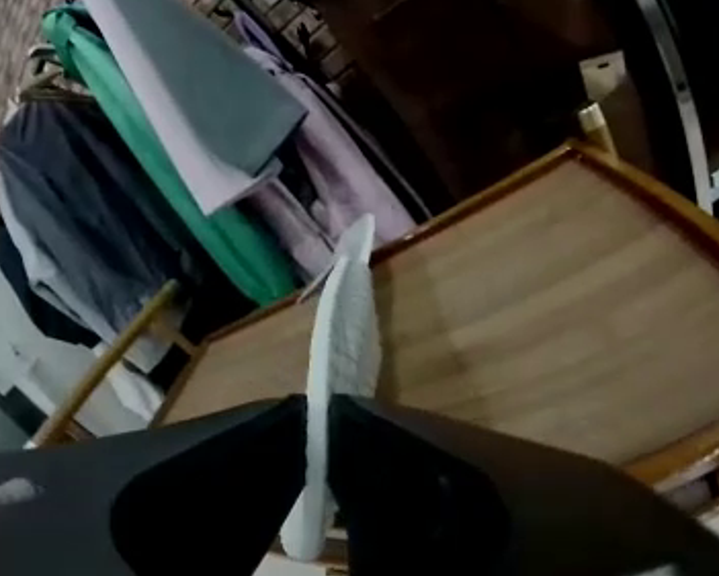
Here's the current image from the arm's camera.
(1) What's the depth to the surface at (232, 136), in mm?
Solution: Approximately 318 millimeters
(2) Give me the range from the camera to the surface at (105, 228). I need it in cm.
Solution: Approximately 53.9 centimeters
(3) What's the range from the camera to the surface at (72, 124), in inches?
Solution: Approximately 18.5 inches
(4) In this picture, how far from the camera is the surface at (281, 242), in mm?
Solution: Approximately 456 millimeters
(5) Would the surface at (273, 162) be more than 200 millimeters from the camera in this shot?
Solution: Yep
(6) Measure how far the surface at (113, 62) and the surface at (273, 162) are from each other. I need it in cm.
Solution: Approximately 33.0 centimeters
